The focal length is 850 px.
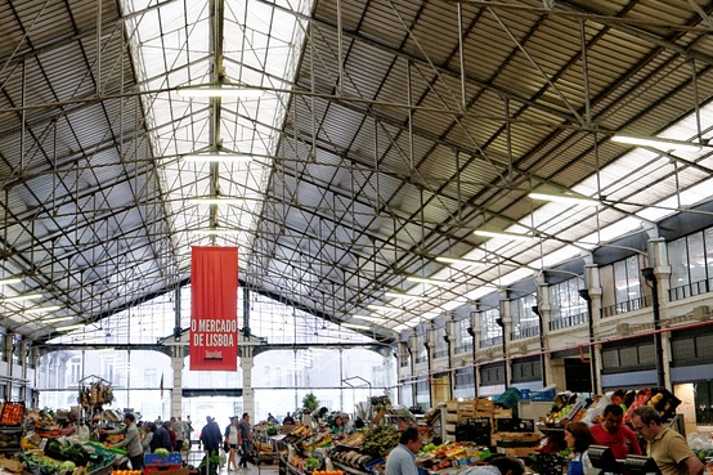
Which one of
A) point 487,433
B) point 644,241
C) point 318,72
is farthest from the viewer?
point 644,241

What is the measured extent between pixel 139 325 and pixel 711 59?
33.8 meters

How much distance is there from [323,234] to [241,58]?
11636mm

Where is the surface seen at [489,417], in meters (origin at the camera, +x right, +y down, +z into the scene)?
(2.08, 2.92, 14.19)

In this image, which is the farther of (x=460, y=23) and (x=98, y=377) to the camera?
(x=98, y=377)

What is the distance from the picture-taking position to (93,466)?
14.5m

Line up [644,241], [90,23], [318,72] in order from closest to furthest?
1. [90,23]
2. [318,72]
3. [644,241]

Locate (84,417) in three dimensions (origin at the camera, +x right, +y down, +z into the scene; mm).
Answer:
(-8299, 5499, 24934)

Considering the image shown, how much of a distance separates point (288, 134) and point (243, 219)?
1393cm

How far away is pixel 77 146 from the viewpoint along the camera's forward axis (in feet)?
68.8

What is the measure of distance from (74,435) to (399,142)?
33.1ft

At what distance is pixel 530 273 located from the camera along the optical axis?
93.0 feet

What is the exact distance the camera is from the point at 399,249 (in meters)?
28.7

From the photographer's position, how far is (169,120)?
906 inches

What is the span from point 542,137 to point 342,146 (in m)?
5.77

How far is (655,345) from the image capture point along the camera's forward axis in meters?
21.1

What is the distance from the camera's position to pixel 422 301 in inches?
1441

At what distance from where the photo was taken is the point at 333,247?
32177mm

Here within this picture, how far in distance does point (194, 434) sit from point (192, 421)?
2.47ft

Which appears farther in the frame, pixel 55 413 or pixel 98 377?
pixel 98 377

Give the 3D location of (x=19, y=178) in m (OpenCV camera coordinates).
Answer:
(-6.79, -1.21, 16.50)

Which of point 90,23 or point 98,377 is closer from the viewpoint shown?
point 90,23

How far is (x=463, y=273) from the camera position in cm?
3052
